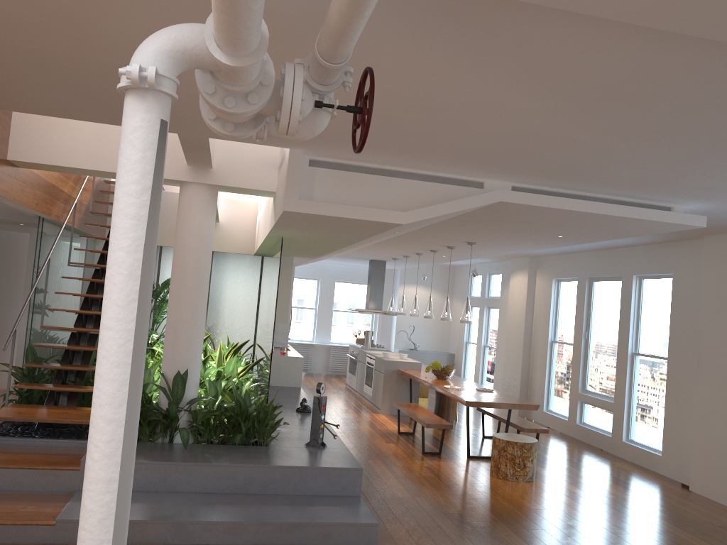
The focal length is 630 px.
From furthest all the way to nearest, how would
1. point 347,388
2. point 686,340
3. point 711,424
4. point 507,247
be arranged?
point 347,388 → point 507,247 → point 686,340 → point 711,424

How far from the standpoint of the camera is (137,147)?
4.74 feet

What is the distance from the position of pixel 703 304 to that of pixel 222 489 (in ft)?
17.2

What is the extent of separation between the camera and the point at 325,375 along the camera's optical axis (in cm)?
1418

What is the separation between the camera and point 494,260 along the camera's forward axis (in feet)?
39.1

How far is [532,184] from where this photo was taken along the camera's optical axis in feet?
16.2

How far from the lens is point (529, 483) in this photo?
251 inches

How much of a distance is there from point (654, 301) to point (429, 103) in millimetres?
5814

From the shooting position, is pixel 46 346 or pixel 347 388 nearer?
pixel 46 346

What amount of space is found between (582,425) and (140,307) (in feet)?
28.1

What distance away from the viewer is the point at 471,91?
2970mm

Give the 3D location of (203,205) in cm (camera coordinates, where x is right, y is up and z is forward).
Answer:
(-138, 58, 541)

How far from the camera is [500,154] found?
4.09 meters

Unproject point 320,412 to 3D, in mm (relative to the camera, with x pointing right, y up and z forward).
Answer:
(-379, -1239, 5562)

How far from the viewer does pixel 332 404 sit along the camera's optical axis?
1024 cm

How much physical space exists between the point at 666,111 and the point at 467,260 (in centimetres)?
962

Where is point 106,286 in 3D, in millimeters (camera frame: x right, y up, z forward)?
(-591, -32, 1445)

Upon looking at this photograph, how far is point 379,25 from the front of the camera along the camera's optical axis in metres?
2.35

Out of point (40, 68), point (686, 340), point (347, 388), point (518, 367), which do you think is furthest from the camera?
point (347, 388)

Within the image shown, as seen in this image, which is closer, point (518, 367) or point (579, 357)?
point (579, 357)

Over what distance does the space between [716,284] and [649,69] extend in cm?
482

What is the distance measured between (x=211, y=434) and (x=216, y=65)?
437 centimetres

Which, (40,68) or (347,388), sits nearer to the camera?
(40,68)
